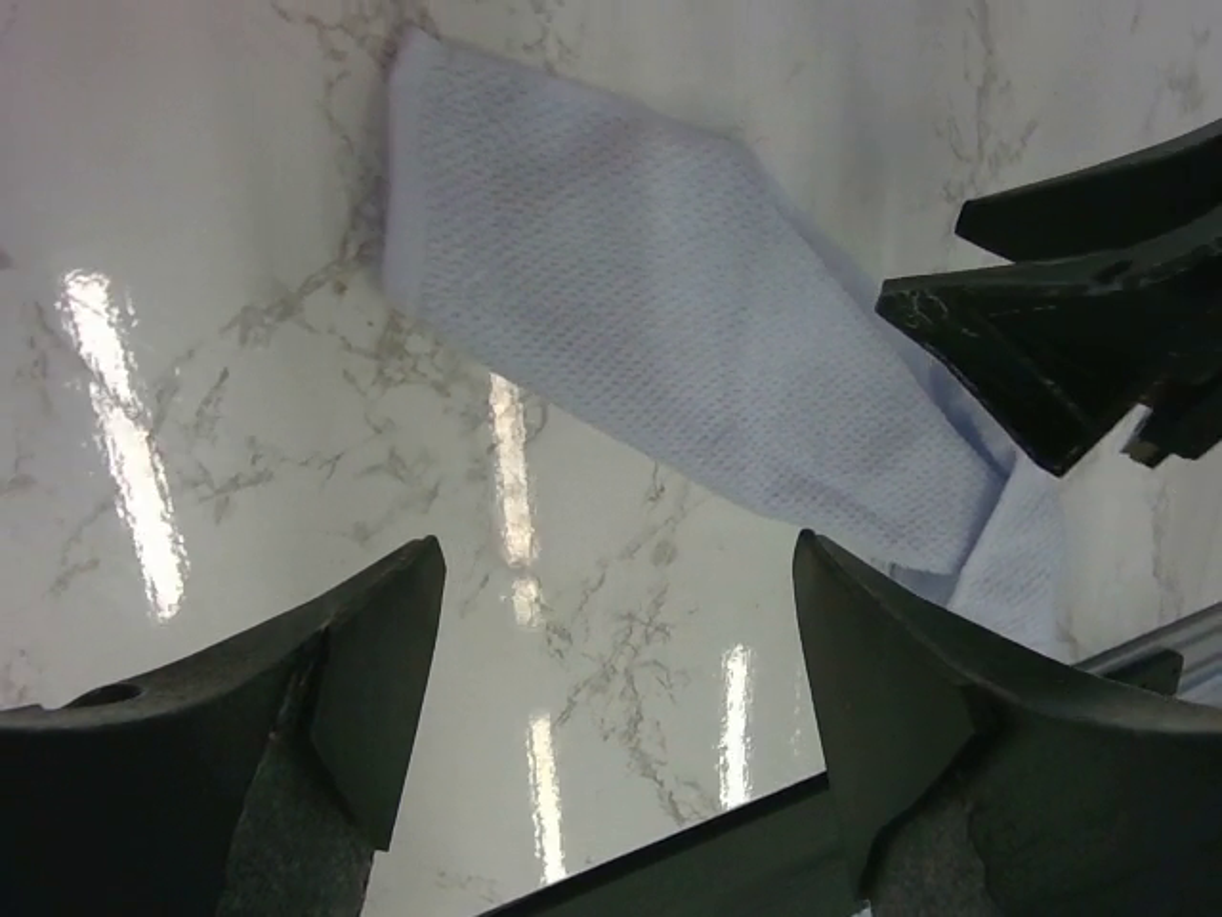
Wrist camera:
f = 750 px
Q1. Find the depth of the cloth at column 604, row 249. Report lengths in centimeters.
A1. 28.2

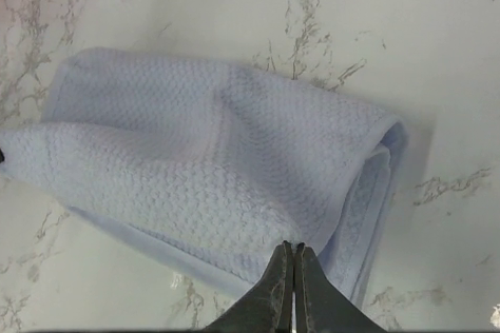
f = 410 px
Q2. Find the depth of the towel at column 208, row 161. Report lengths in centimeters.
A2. 18.4

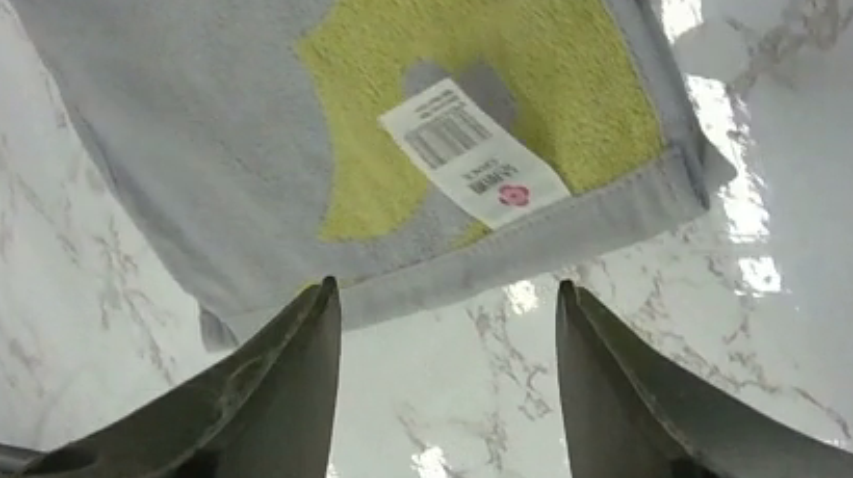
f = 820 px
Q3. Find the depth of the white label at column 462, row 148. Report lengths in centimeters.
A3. 23.5

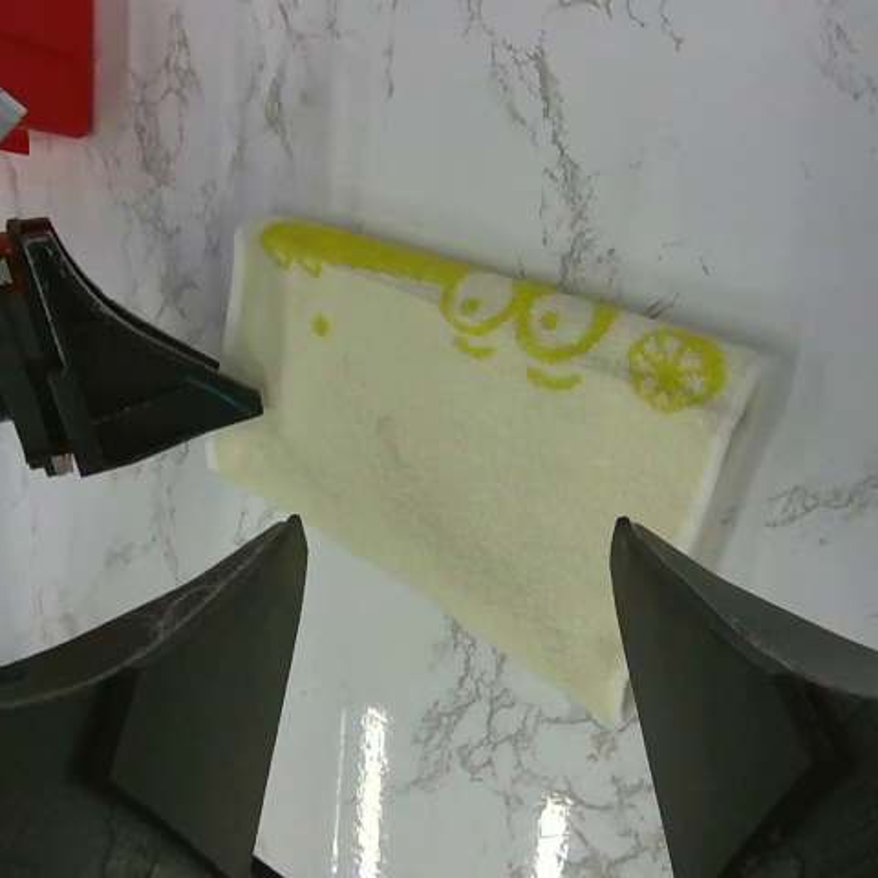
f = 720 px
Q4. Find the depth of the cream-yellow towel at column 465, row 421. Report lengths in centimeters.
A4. 29.3

